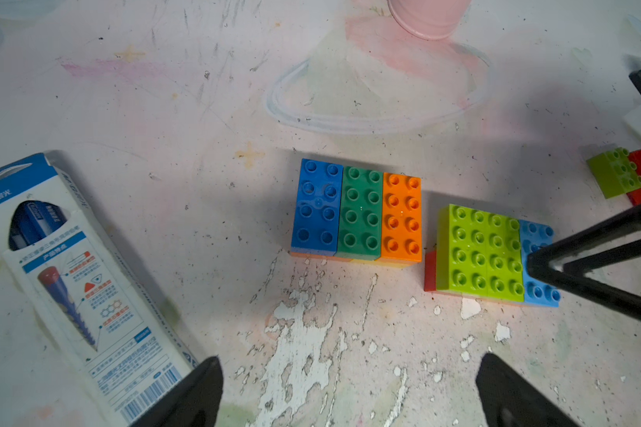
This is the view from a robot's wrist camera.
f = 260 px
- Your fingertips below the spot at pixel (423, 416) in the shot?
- no
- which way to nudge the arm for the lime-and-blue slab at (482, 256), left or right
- right
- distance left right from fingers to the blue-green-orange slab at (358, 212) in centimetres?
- 0.5 cm right
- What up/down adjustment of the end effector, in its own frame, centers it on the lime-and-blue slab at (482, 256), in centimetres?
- 3.3 cm down
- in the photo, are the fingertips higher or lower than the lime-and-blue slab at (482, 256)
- lower
